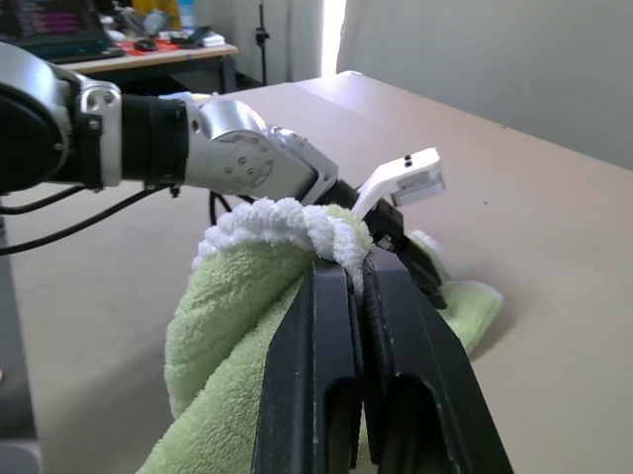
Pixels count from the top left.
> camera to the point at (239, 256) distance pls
That's 104 millimetres.
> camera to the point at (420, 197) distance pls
That's 296 millimetres.
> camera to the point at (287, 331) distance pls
That's 69 millimetres.
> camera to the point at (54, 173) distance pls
That's 219 millimetres.
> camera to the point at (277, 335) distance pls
That's 69 millimetres.
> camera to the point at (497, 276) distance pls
That's 388 millimetres.
